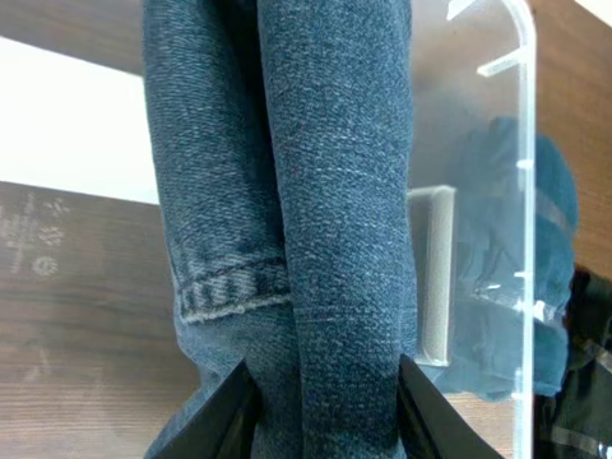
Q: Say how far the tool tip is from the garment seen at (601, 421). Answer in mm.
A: Roughly 386 millimeters.
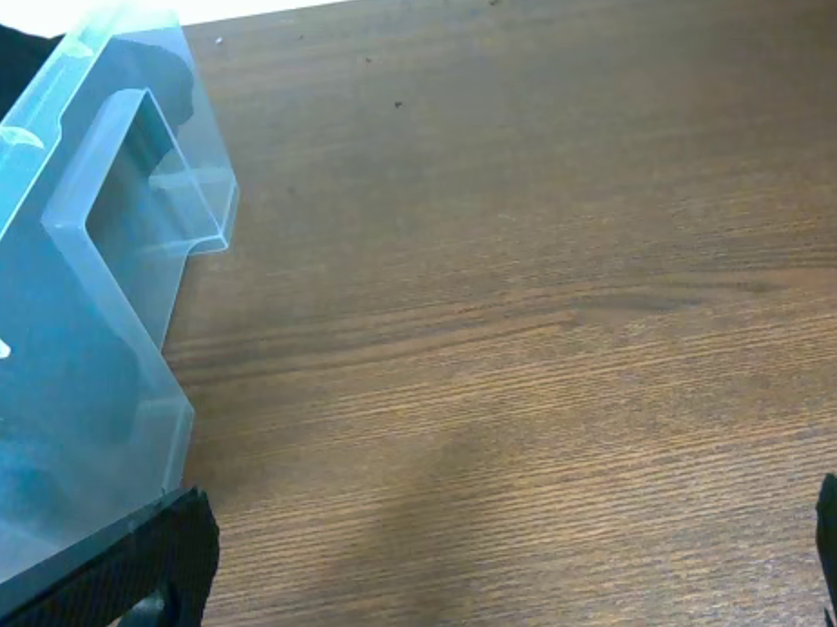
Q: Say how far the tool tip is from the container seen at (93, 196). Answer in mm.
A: Roughly 182 millimeters.
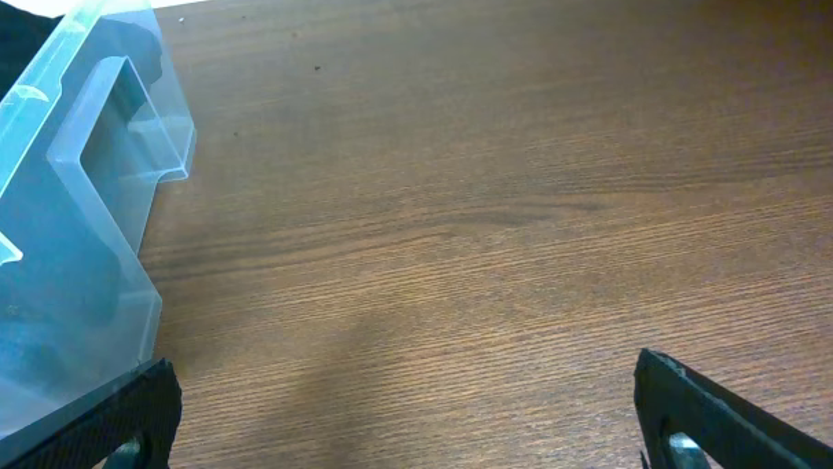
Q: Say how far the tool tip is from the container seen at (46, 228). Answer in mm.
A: Roughly 160 millimeters.
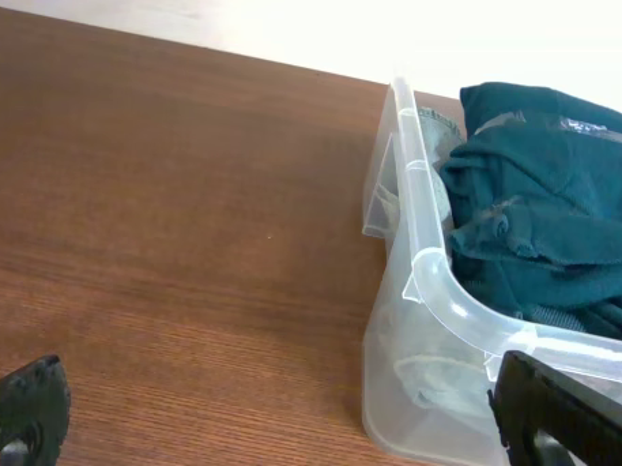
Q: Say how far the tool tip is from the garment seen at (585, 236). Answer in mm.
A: Roughly 178 millimeters.
